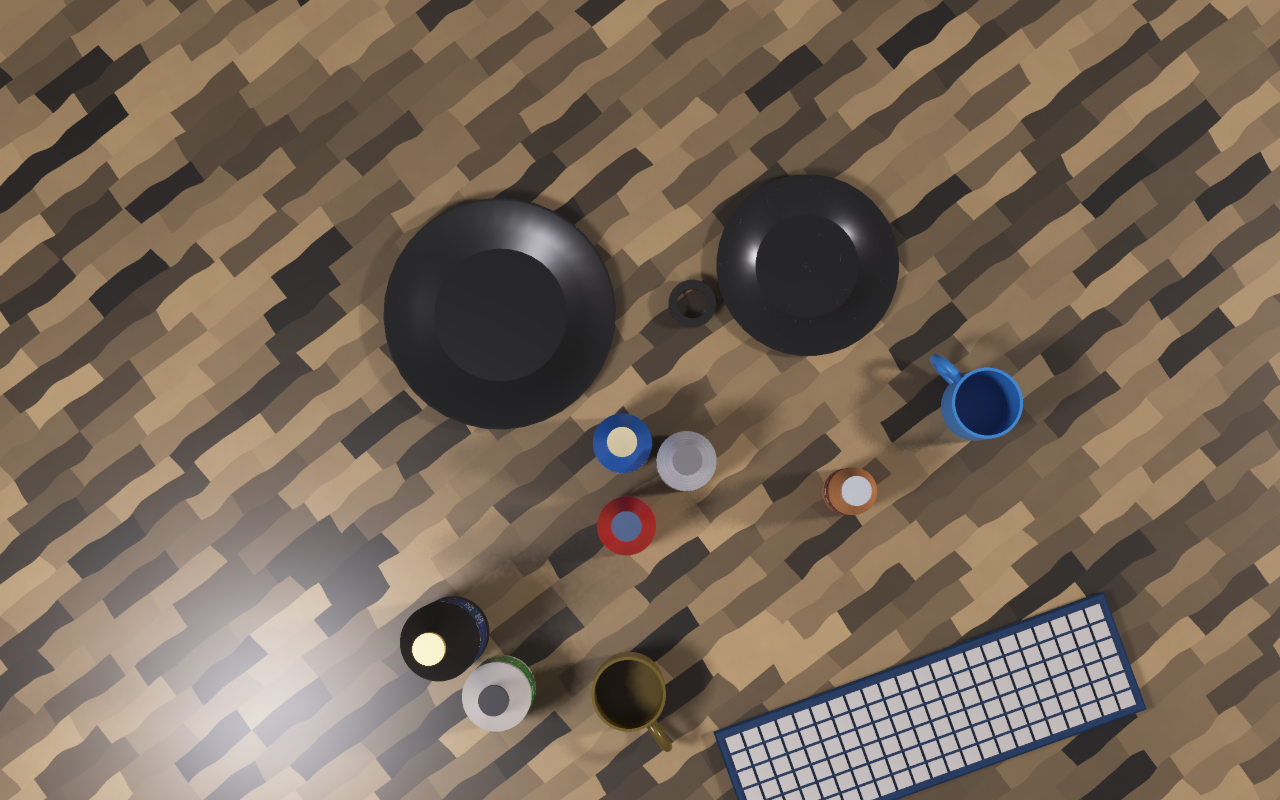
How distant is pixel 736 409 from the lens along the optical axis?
2.571 metres

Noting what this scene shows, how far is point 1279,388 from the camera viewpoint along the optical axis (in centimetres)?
257.1

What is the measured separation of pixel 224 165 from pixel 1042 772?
107.3 cm

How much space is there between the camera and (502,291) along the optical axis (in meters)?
2.572

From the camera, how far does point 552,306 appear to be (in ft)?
8.436

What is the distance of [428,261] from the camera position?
2.565 m

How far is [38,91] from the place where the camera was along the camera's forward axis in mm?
2585

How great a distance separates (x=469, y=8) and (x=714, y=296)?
0.403 metres

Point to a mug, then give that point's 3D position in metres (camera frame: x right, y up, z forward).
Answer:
(631, 695), at (-0.009, -0.310, 2.554)

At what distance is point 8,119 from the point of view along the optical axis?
2.584 meters

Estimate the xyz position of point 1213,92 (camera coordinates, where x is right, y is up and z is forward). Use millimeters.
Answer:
(608, 326, 2585)

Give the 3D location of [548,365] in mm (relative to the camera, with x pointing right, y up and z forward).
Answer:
(-96, 36, 2567)

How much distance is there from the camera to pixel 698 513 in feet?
8.418

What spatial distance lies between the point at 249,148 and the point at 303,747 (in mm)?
634

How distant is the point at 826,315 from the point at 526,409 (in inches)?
13.04
